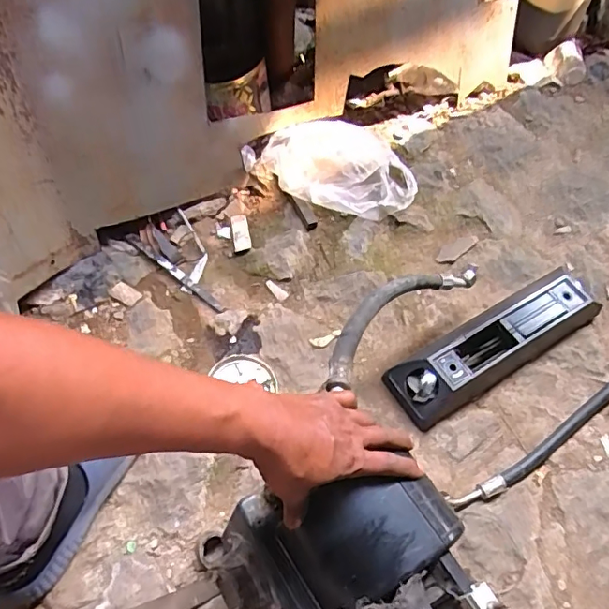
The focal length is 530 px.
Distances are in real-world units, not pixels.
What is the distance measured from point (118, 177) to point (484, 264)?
2.069 feet

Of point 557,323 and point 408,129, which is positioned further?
point 408,129

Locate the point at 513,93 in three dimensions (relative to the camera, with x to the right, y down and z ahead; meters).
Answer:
(0.474, -0.478, 1.201)

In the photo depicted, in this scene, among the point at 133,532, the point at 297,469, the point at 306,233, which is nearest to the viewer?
the point at 297,469

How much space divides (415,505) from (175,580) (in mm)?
366

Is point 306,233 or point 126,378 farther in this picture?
point 306,233

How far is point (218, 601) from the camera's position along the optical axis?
656 mm

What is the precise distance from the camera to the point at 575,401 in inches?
32.60

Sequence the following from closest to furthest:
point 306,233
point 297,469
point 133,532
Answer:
point 297,469
point 133,532
point 306,233

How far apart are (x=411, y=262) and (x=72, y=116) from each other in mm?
580

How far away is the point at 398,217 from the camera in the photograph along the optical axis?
977mm

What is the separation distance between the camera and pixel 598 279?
94.5 cm

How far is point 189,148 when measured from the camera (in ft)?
2.886

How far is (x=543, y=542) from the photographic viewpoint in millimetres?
717

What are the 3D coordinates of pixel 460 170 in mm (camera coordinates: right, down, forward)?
(308, -264, 1049)

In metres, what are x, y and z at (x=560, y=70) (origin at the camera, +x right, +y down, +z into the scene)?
(0.587, -0.535, 1.215)

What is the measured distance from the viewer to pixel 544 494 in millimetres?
750

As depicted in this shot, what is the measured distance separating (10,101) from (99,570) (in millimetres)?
594

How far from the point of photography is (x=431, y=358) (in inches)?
30.79

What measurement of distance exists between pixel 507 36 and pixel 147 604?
1.237m

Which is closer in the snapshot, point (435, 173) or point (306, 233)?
point (306, 233)

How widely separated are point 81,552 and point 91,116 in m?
0.581

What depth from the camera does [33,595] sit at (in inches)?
24.22
